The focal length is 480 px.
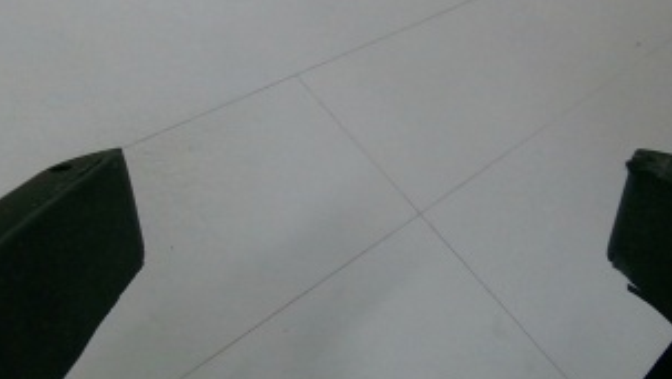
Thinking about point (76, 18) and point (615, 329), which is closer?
point (615, 329)

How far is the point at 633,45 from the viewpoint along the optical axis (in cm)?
31.0

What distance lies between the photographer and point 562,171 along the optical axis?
24.0cm

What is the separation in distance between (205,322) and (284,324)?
0.028 meters

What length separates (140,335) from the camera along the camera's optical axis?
161 mm

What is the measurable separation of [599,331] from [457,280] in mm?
64

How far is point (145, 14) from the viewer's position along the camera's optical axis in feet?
0.794

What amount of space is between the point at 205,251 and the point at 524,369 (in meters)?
0.130

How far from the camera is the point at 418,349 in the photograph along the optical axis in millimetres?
177

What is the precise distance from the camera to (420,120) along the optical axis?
23.9 centimetres

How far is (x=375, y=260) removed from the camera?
0.194 metres

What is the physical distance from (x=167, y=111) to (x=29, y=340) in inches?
6.49

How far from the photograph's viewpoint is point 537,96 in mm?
266

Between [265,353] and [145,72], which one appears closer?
[265,353]

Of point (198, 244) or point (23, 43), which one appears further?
point (23, 43)

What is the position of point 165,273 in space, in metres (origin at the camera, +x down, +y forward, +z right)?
(0.031, 0.175, -0.062)

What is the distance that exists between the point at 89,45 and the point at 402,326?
0.615 ft

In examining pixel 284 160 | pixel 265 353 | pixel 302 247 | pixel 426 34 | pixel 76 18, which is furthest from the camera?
pixel 426 34

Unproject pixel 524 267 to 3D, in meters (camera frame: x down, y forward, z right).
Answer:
(0.034, 0.206, 0.082)

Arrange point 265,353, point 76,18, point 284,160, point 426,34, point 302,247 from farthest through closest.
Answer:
1. point 426,34
2. point 76,18
3. point 284,160
4. point 302,247
5. point 265,353

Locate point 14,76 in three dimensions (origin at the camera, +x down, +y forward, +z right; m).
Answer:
(-0.048, 0.208, -0.137)

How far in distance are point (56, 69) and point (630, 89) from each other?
0.306m

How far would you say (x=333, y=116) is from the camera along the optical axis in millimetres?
230
